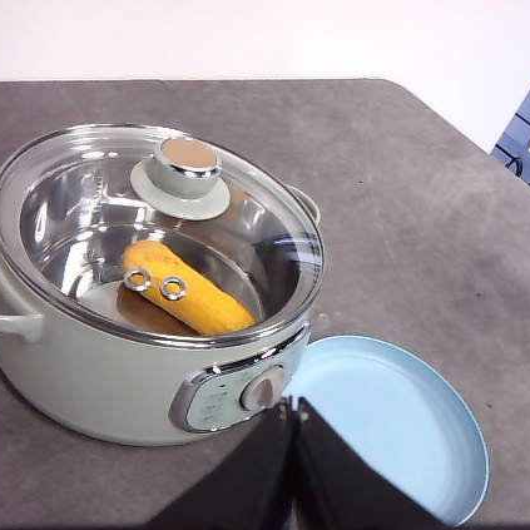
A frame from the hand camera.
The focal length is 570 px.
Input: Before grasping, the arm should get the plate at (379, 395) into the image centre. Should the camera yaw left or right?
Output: Right
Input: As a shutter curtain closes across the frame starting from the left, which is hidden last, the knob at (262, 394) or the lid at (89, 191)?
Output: The knob
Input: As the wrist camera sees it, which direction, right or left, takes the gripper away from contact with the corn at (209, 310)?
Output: Right
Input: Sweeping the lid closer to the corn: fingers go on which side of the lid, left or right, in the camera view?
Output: Left
